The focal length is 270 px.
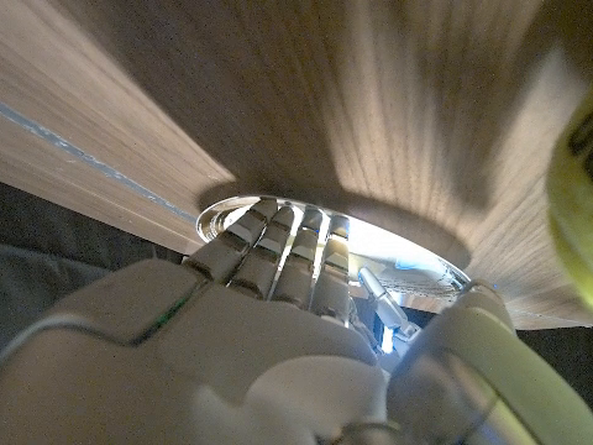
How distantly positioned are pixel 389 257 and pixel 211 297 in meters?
0.14

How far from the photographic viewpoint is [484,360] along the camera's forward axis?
5.6cm

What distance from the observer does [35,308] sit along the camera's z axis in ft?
1.33

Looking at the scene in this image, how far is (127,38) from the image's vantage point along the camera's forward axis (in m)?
0.08

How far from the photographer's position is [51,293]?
42.2cm

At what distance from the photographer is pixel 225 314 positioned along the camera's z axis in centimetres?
6.6

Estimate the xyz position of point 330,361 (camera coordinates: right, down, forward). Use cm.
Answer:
(0.8, 3.0, 6.2)

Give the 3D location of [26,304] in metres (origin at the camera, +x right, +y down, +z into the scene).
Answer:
(-0.375, 0.107, 0.397)

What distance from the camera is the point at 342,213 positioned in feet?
0.44

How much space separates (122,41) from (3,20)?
3.5 cm

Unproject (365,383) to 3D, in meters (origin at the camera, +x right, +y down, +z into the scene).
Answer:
(0.016, 0.034, 0.061)

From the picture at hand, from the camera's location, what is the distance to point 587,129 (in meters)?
0.05

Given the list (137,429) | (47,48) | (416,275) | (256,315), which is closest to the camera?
(137,429)

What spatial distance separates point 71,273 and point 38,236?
6.9cm

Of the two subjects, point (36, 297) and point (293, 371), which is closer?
point (293, 371)

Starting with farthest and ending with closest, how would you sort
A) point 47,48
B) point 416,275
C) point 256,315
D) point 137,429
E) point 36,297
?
point 36,297 > point 416,275 > point 47,48 > point 256,315 > point 137,429

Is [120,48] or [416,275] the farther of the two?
[416,275]

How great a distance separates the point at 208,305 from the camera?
6.6 cm

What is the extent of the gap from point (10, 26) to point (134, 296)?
0.08 meters

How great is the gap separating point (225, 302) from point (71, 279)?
50.7 centimetres

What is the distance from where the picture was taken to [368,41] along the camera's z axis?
64 millimetres
